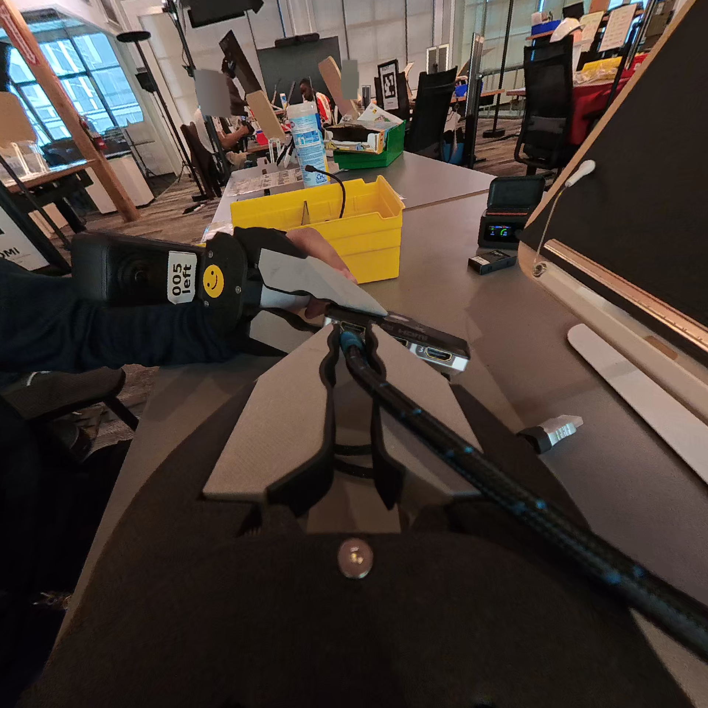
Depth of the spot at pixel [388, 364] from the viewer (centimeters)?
10.4 centimeters
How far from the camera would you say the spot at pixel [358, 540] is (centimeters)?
5.2 centimeters
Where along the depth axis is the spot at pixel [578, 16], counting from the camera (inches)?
142.2 inches
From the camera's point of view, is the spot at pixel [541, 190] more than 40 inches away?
nope
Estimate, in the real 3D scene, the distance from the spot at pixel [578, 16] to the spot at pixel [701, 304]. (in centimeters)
591.2 centimeters
